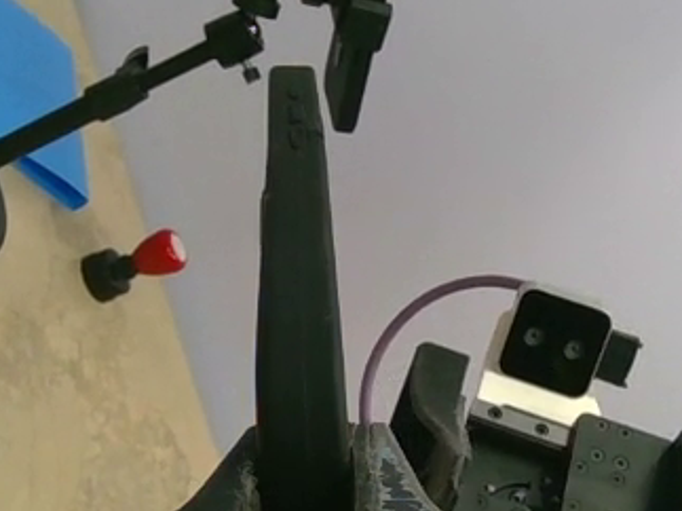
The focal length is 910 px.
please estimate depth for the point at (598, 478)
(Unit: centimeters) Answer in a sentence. The camera is separated from the point at (598, 478) by 34.4 centimeters.
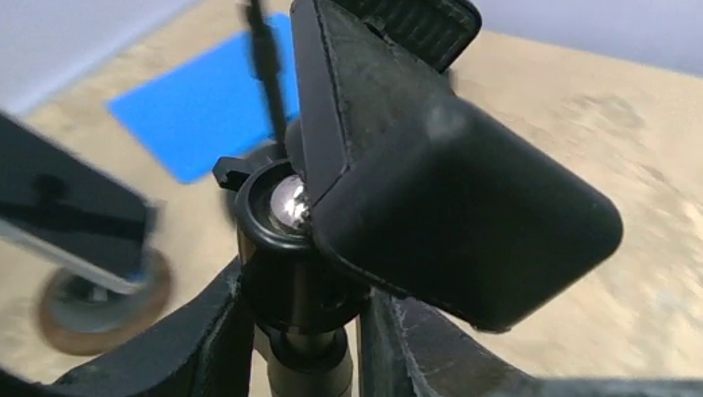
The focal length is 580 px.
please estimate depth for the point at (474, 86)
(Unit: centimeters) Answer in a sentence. The camera is separated from the point at (474, 86) by 57.7 centimeters.
